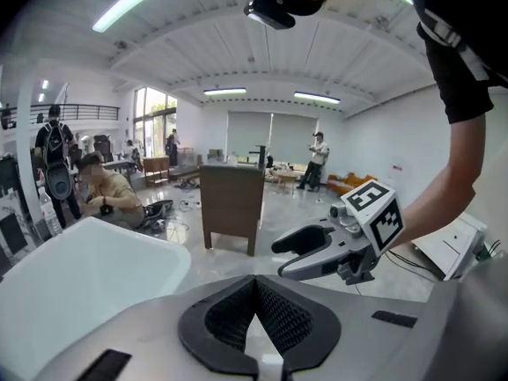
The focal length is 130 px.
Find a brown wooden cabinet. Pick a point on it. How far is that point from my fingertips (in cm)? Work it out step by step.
Where the fingertips would meet: pixel (261, 271), depth ≈ 11.0 cm
Brown wooden cabinet: pixel (231, 202), depth ≈ 101.8 cm
Forward = object depth - fingertip depth = 101.8 - 11.0 = 90.8 cm
Right of the fingertips ≈ -17.4 cm
Down from the fingertips ≈ -11.2 cm
Total distance = √(forward² + right² + down²) = √(90.8² + (-17.4)² + (-11.2)²) = 93.1 cm
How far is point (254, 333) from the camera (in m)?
0.640
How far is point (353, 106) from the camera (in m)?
3.095
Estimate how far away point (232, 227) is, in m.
1.111
